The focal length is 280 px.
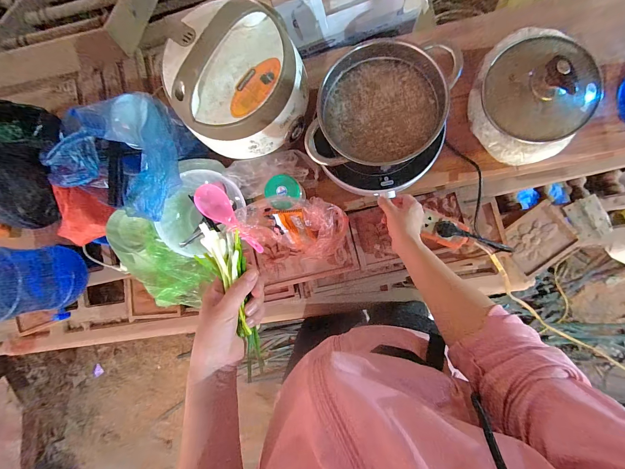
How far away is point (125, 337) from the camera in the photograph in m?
1.027

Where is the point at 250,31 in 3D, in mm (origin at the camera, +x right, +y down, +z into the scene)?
(-101, -327, 447)

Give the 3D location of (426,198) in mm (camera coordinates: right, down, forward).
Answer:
(253, -79, 619)

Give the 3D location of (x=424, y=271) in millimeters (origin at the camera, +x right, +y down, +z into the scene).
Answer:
(177, 59, 437)

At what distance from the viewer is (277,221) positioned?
0.560 meters

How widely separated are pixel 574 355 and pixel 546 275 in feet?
1.115

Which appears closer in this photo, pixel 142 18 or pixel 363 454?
pixel 363 454

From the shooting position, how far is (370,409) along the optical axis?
227mm

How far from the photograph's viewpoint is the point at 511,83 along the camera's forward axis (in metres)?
0.521

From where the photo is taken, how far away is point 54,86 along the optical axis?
1028 mm

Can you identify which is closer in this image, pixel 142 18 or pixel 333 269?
pixel 333 269

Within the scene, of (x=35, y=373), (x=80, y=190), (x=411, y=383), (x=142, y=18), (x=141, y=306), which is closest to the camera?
(x=411, y=383)

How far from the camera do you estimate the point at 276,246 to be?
677mm

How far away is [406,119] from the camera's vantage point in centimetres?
49.3

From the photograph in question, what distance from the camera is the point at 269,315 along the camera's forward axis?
4.479ft

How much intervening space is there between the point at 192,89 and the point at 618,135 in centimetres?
81.4

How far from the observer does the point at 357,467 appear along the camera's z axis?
0.208 meters

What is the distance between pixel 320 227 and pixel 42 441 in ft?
6.795

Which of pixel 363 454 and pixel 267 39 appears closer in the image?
pixel 363 454

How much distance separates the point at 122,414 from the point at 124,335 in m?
0.895

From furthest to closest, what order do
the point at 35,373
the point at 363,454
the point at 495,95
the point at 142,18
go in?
the point at 35,373 > the point at 142,18 > the point at 495,95 > the point at 363,454

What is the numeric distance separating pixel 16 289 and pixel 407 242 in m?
0.858

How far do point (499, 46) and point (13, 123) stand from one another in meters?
1.025
